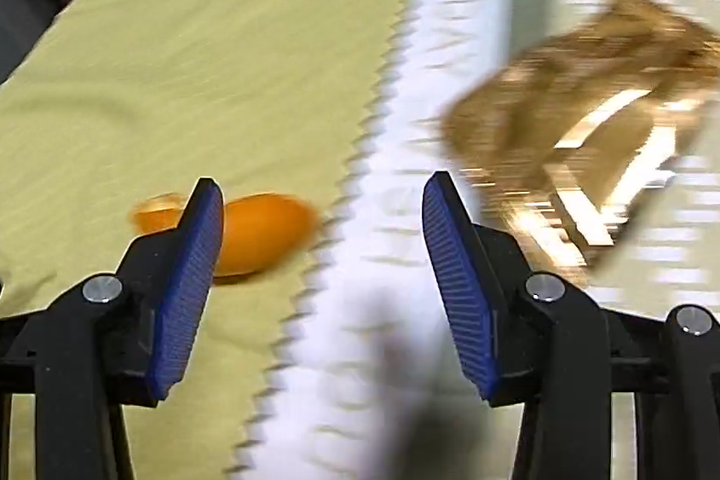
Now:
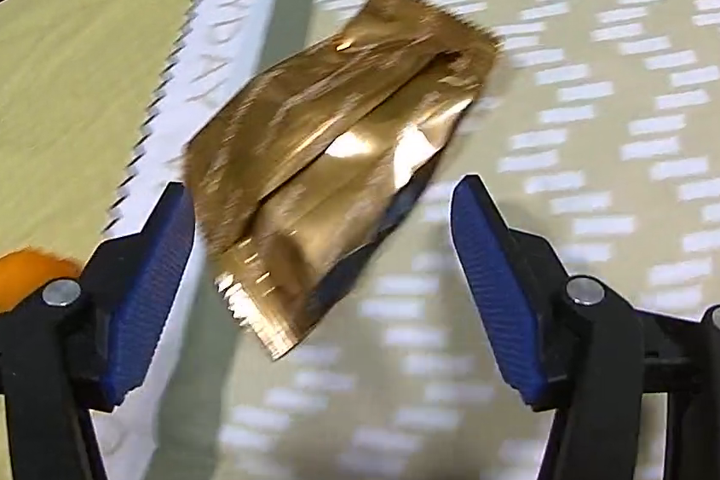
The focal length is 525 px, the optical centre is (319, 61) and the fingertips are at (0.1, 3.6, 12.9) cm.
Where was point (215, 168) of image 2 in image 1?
[486, 128]
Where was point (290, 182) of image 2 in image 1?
[584, 144]
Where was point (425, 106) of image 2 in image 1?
[679, 91]
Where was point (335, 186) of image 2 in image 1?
[619, 150]
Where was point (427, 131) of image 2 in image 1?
[682, 112]
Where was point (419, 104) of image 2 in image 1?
[674, 89]
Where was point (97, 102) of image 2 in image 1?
[311, 60]
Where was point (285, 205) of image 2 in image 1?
[569, 164]
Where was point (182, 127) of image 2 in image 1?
[429, 91]
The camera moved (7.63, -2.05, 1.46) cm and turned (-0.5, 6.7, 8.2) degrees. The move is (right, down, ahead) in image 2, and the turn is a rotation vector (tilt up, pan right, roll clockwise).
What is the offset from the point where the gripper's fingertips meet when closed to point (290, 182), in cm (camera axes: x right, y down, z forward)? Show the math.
In image 1: (584, 144)
Lens distortion: too large to triangulate
Estimated depth ~ 15.0 cm
Right of the camera = (x - centre x) * depth / focal length = (290 - 319) * 15.0 / 525 = -0.8 cm
Down from the camera = (y - centre y) * depth / focal length = (182 - 61) * 15.0 / 525 = 3.5 cm
From the fingertips = (right, down, depth) - fingertips = (-0.8, 3.5, 15.0) - (0.1, 3.6, 12.9) = (-0.9, -0.1, 2.1) cm
Is that point where the fingertips would close? no
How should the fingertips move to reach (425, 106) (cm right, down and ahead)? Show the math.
In image 1: (679, 91)
Lens distortion: too large to triangulate
Estimated depth ~ 14.9 cm
Right of the camera = (x - centre x) * depth / focal length = (425 - 319) * 14.9 / 525 = 3.0 cm
Down from the camera = (y - centre y) * depth / focal length = (106 - 61) * 14.9 / 525 = 1.3 cm
From the fingertips = (right, down, depth) - fingertips = (3.0, 1.3, 14.9) - (0.1, 3.6, 12.9) = (2.9, -2.3, 2.0) cm
Is that point where the fingertips would close? no
